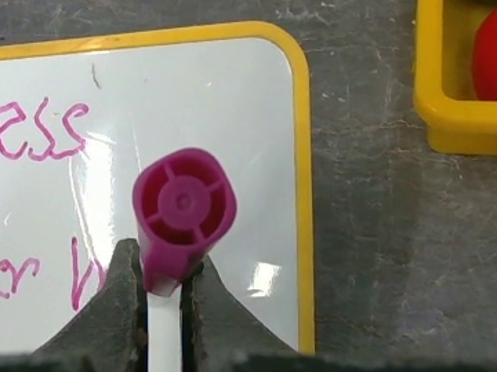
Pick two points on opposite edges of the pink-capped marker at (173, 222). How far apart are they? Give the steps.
Real span ≈ 1.3 cm
Endpoints: (139, 227), (234, 214)
Apparent span = √((234 - 139)² + (227 - 214)²) = 96 px
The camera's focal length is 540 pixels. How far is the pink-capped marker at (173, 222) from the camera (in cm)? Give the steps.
Distance = focal length × real span / apparent span = 540 × 1.3 / 96 = 7.3 cm
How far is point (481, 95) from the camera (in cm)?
28.5
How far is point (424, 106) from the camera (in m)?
0.259
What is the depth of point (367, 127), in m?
0.326
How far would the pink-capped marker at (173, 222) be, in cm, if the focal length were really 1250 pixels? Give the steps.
Distance = focal length × real span / apparent span = 1250 × 1.3 / 96 = 16.9 cm
